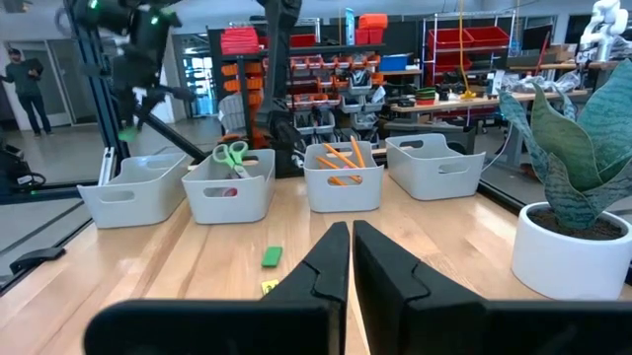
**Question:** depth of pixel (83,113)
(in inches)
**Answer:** About 170.5 inches.

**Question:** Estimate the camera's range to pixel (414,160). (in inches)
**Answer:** Roughly 21.9 inches.

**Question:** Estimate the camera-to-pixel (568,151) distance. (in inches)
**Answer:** Approximately 11.3 inches.

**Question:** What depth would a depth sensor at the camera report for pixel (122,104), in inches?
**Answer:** I'd estimate 21.8 inches.

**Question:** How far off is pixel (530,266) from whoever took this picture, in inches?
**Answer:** 13.4 inches, roughly.

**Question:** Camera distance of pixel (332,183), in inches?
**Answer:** Roughly 21.4 inches.

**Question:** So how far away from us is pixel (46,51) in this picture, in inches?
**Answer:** That's 162.0 inches.

